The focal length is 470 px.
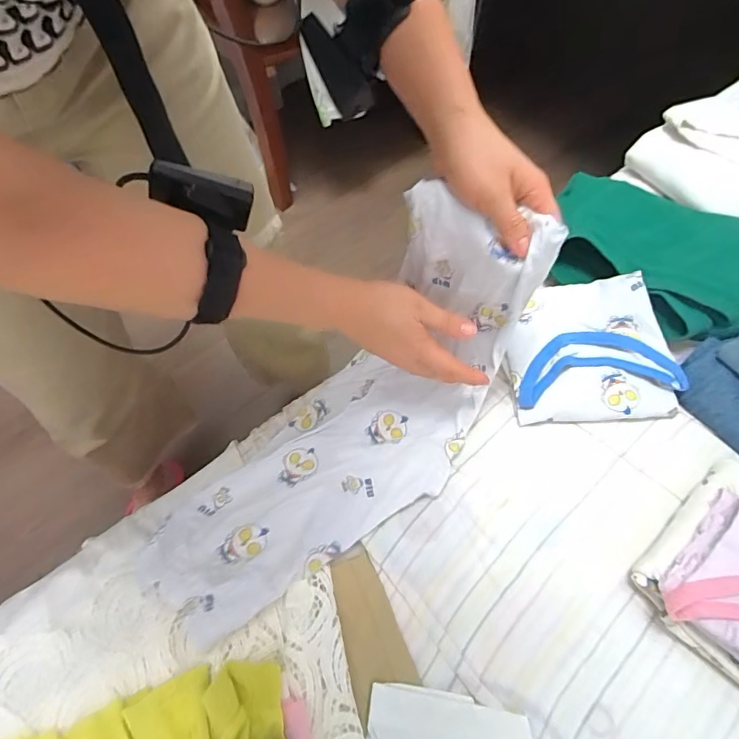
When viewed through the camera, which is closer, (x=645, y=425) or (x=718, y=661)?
(x=718, y=661)

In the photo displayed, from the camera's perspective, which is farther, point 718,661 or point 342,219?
point 342,219

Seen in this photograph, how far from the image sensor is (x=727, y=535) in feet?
1.197

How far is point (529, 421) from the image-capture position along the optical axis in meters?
0.482

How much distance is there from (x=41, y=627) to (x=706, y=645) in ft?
1.828

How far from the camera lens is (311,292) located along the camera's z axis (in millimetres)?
367

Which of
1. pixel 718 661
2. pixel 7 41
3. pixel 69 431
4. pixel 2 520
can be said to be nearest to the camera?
pixel 7 41

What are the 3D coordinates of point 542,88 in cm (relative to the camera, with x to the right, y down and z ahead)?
(37.2, -60.4, 101.4)

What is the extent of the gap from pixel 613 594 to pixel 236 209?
1.438 feet

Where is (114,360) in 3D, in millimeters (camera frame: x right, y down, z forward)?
(-337, -11, 625)

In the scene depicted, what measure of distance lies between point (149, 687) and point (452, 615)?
255 mm

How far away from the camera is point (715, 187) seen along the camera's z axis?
0.593 meters

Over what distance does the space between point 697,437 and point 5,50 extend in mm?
634

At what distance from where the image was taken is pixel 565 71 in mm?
970

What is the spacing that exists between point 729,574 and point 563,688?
154mm

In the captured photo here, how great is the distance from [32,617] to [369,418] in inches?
14.09

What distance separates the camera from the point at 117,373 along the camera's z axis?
0.640m

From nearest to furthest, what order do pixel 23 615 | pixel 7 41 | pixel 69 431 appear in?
1. pixel 7 41
2. pixel 23 615
3. pixel 69 431

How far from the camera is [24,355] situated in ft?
1.629

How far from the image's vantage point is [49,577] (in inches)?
18.01

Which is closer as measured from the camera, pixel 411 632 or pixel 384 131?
pixel 411 632

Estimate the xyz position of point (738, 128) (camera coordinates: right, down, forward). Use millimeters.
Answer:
(517, -337, 662)

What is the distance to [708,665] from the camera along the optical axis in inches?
14.67
